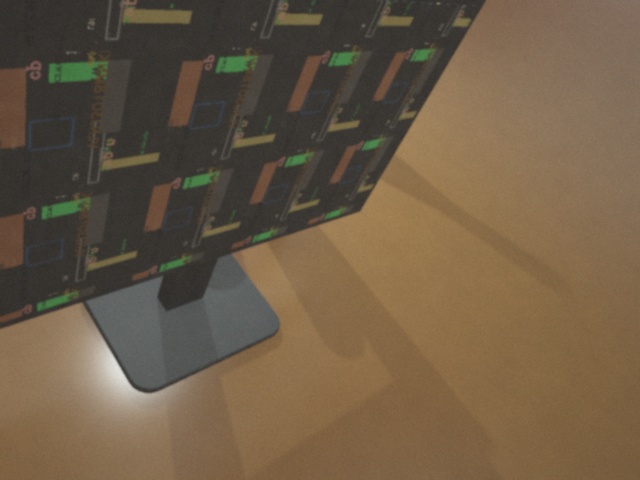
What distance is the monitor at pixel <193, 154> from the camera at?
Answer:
That's 49.0 centimetres.
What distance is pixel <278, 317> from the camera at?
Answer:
That's 76.3 centimetres.
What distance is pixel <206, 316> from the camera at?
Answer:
That's 71.7 centimetres.
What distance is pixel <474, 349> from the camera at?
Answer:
That's 87.9 centimetres.
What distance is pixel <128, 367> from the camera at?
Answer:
That's 62.9 centimetres.
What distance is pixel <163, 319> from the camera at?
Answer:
That's 68.9 centimetres.
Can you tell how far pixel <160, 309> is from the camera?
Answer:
Estimated at 69.8 centimetres.
